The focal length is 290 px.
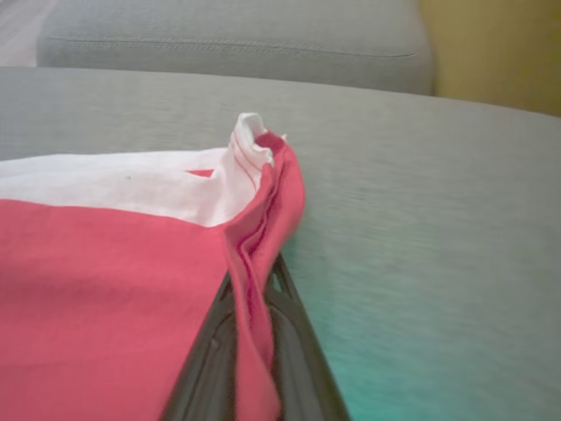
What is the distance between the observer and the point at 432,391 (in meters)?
0.113

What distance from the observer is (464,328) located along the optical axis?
0.430 ft

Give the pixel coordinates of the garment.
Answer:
(53,292)

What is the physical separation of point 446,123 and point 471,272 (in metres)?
0.132

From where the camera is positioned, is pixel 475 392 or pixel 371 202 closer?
pixel 475 392

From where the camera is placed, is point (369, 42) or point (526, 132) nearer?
point (526, 132)

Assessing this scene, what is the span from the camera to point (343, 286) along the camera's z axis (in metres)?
0.137

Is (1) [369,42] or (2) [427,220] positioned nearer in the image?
(2) [427,220]

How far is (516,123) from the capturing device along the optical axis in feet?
0.809

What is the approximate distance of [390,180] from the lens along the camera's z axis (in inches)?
7.32

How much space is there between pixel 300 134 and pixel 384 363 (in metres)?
0.149

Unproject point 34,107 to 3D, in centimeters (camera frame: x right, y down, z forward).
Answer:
(-18.9, -8.0, 20.8)

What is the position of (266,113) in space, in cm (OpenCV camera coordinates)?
(-1.1, -7.2, 22.0)

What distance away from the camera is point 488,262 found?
6.11 inches

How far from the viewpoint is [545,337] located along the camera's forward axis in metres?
0.133

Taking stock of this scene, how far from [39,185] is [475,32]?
0.457m

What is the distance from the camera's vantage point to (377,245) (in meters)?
0.153

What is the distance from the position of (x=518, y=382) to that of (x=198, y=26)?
0.452 m
